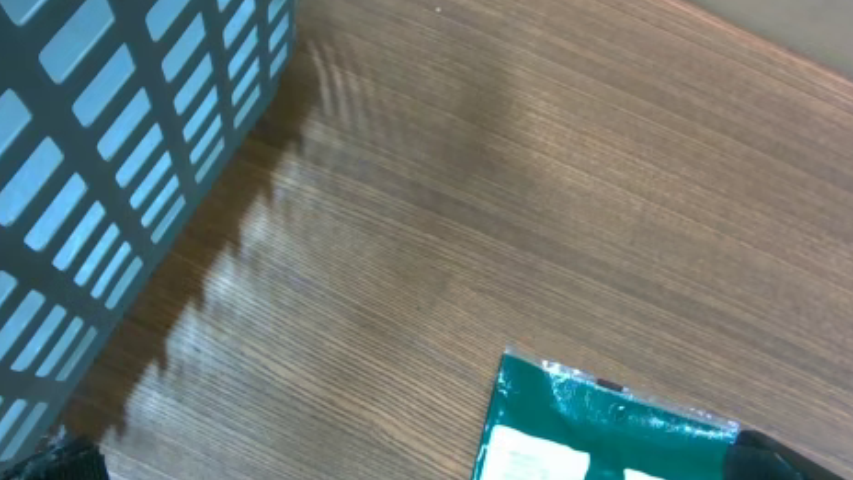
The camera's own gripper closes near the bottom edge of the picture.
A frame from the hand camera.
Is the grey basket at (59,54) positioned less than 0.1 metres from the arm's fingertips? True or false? False.
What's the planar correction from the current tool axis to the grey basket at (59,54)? Left by 0.095 metres, up by 0.051 metres.
